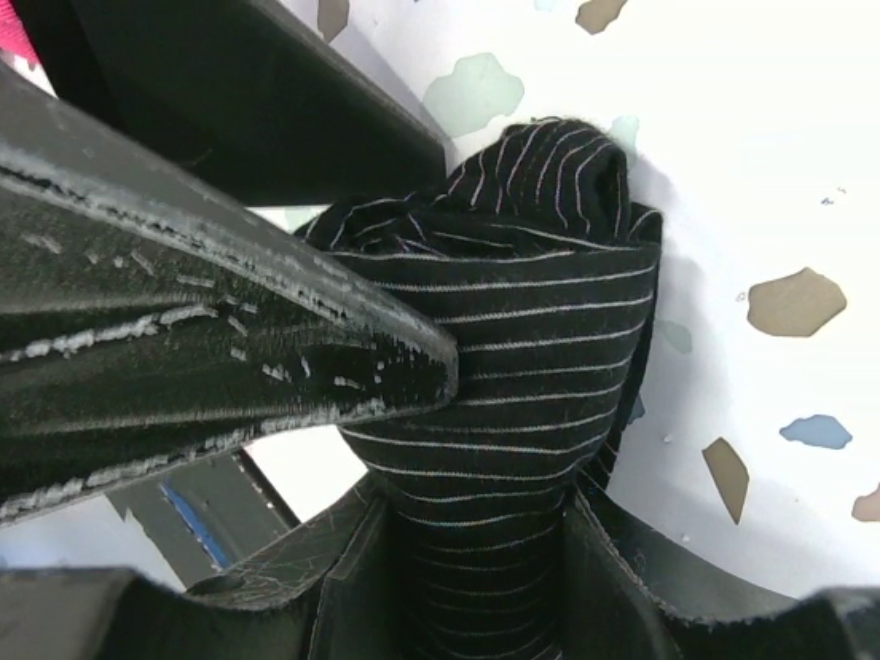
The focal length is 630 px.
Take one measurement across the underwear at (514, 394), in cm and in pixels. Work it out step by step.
Physical size ≈ 9.5 cm
Opposite edges: (465, 159), (562, 616)
Apparent size = √((562 - 465)² + (616 - 159)²) = 467 px
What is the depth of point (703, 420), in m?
0.127
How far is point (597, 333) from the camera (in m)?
0.098
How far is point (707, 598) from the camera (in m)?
0.067
